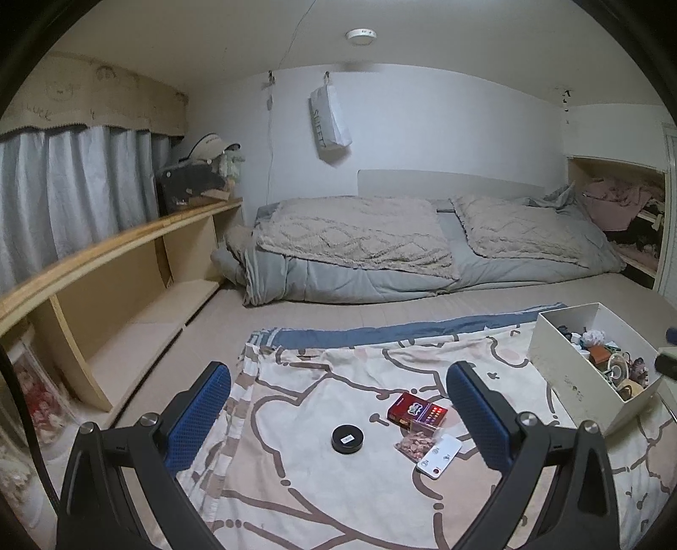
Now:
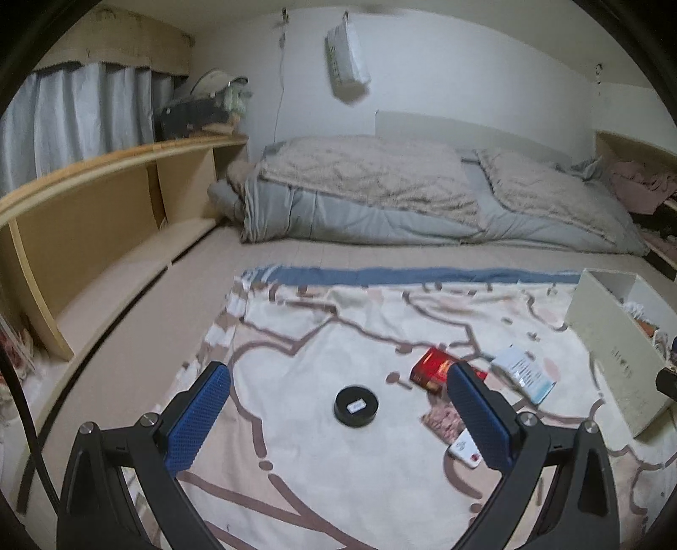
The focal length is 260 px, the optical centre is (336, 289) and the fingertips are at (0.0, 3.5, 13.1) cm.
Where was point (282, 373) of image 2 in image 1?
[291, 418]
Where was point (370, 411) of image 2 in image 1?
[357, 442]
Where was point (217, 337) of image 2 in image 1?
[240, 394]
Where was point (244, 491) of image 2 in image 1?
[272, 500]
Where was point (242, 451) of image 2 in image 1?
[268, 474]
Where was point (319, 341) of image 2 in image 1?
[317, 393]
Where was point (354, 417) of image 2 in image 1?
[346, 446]
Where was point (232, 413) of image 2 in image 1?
[258, 447]
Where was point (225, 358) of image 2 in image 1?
[248, 409]
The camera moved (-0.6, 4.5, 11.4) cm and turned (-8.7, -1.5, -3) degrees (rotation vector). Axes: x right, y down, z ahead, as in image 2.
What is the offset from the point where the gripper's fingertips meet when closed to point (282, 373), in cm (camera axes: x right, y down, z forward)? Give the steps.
Same point in image 1: (291, 418)
Lens distortion: too large to triangulate
Depth ~ 30.0 cm
Right of the camera ~ -6.6 cm
Down from the camera ~ 10.1 cm
From the fingertips = (right, down, depth) - fingertips = (-6.6, 10.1, 30.0) - (0.0, 3.5, 13.1) = (-6.6, 6.6, 16.9) cm
Between the fingers? no
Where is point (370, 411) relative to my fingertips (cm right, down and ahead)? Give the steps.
Same point in image 1: (357, 442)
Lens distortion: too large to triangulate
Depth ~ 25.4 cm
Right of the camera ~ 3.7 cm
Down from the camera ~ 12.9 cm
From the fingertips = (right, down, depth) - fingertips = (3.7, 12.9, 25.4) - (0.0, 3.5, 13.1) = (3.7, 9.4, 12.3) cm
Between the fingers? no
